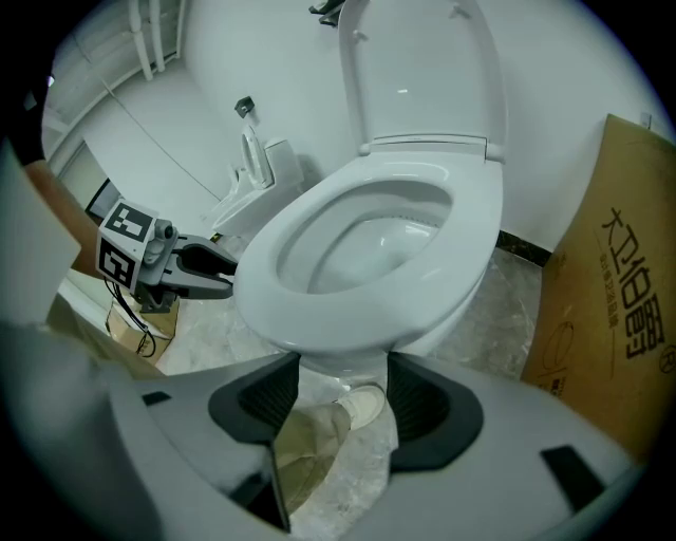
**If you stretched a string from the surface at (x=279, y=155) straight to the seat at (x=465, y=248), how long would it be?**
1145 millimeters

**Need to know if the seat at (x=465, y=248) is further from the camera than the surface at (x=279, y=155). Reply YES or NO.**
NO

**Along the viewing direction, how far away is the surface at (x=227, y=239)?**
1845 millimeters

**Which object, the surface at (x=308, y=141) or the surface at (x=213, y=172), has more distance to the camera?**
the surface at (x=213, y=172)

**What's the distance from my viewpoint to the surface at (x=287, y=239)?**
199 millimeters

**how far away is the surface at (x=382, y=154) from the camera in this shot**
363 millimeters

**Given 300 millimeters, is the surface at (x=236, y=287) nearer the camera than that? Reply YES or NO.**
YES

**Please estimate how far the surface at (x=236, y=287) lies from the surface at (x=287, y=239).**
88 millimeters

